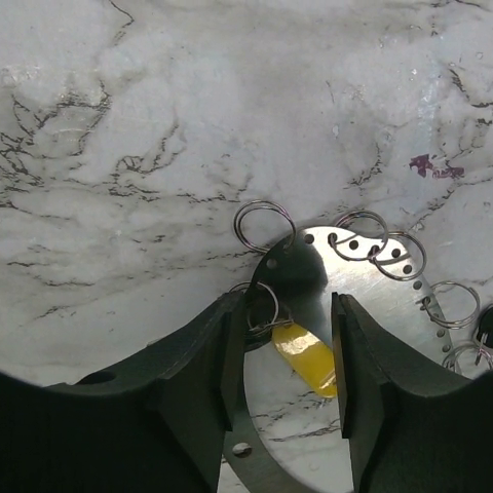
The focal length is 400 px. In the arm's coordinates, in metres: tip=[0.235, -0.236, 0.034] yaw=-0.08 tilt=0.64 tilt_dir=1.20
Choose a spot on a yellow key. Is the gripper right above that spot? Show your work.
Yellow key: at (299, 346)
Where the gripper would land: (280, 284)
Gap right in the picture ≈ 0.007 m
Gap up in the picture ≈ -0.029 m
Picture right, in the arm's axes = (cos(yaw), sin(yaw)) = (cos(-0.08), sin(-0.08)) = (0.997, -0.080)
Picture up, in the arm's axes = (-sin(yaw), cos(yaw)) = (0.080, 0.997)
Move = gap right × picture right + gap up × picture up = 0.007 × (0.997, -0.080) + (-0.029) × (0.080, 0.997) = (0.005, -0.029) m
Target = tip + move = (0.235, -0.236) + (0.005, -0.029) = (0.240, -0.265) m
Length of the move = √(0.005² + (-0.029)²) = 0.029 m
Lined up (within 0.02 m)? 0.029 ≥ 0.02, so no
